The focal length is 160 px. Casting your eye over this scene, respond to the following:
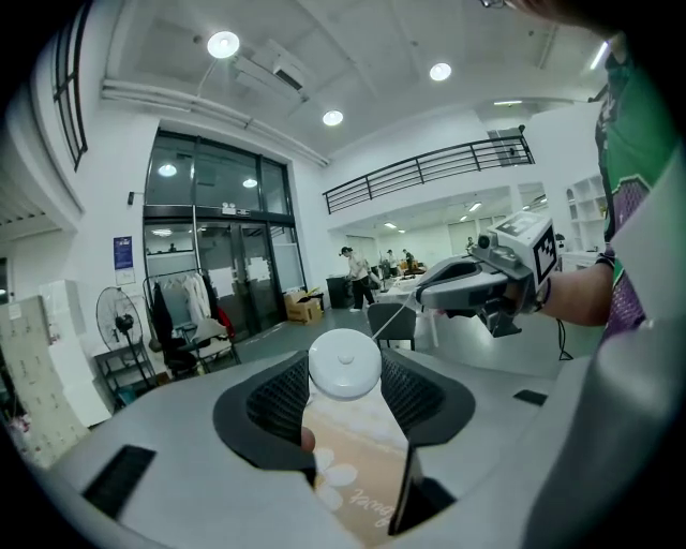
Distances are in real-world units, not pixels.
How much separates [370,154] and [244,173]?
3.86 meters

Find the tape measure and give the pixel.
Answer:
(344,359)

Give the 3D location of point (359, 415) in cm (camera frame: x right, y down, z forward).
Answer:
(5.2, 46.5, 42.7)

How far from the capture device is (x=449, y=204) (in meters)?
4.31

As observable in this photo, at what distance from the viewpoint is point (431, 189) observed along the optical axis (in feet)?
12.82

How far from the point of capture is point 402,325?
1.41 m

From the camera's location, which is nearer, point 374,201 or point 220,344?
point 220,344

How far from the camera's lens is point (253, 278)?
3424 millimetres

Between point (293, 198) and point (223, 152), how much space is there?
7.461 feet

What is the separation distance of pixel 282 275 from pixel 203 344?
2.50m

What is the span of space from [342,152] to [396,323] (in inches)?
239.32

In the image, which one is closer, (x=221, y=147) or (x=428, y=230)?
(x=221, y=147)

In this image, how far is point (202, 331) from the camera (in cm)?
179.0

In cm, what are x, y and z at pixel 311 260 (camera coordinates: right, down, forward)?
(-93.7, -38.3, 466.8)

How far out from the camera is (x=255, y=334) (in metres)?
3.29

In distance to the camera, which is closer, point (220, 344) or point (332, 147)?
point (220, 344)

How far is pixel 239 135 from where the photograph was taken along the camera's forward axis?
2791mm

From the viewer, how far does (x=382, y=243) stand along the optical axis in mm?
8040
